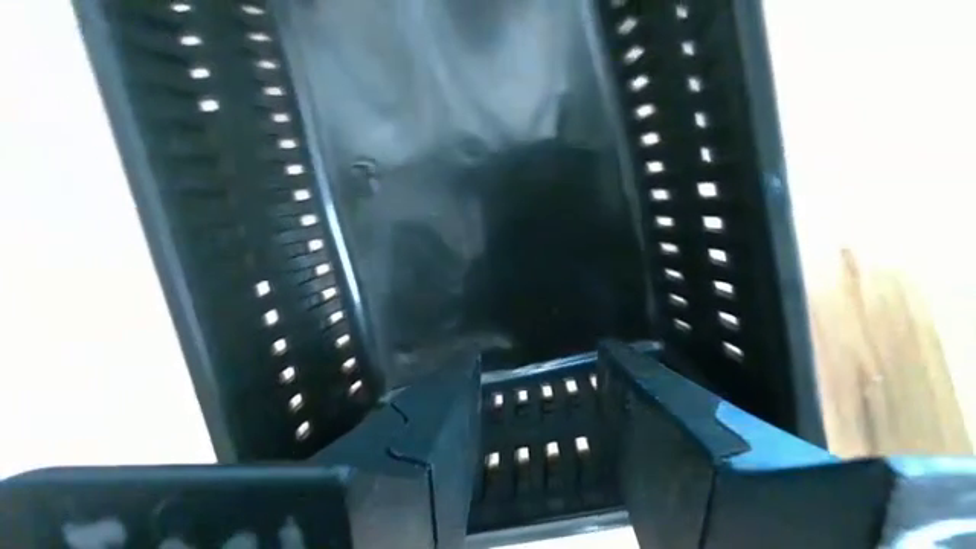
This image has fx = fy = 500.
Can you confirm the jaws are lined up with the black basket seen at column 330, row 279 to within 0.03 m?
no
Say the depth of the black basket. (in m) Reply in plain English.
The depth of the black basket is 0.158 m.
